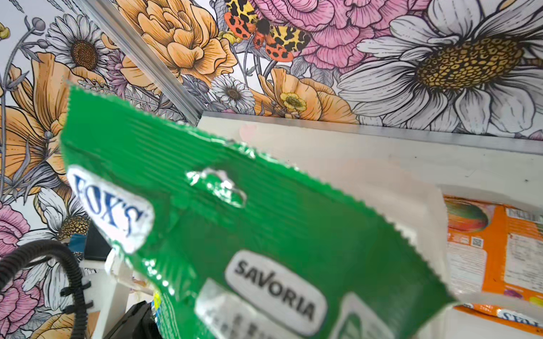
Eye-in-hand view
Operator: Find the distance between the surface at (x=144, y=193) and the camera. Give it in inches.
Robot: 2.7 inches
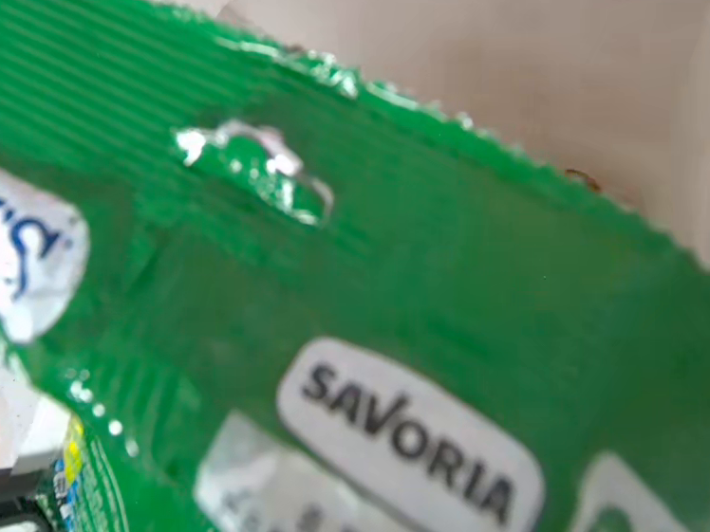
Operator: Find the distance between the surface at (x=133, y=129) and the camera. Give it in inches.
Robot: 2.7 inches
